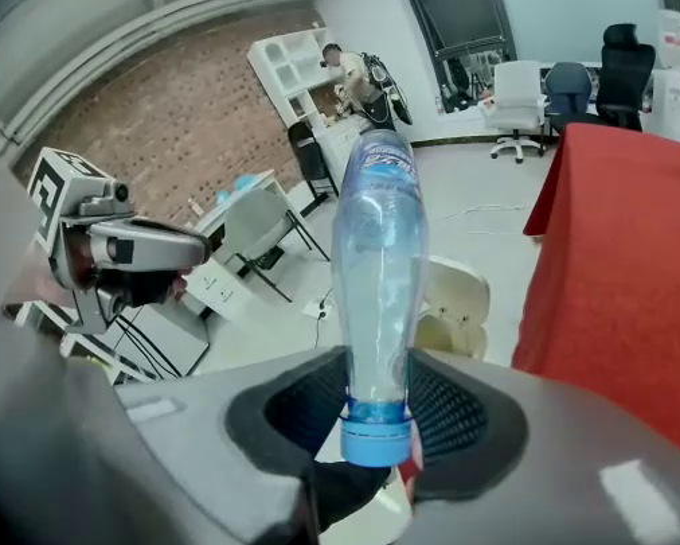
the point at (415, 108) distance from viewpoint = 1.9 meters.
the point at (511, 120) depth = 1.0 meters.
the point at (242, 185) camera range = 1.7 meters.
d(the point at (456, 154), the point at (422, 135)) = 0.7 meters.
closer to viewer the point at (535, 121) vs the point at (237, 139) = The point at (535, 121).
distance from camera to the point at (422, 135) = 2.1 meters.
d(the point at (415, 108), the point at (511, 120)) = 1.3 meters.
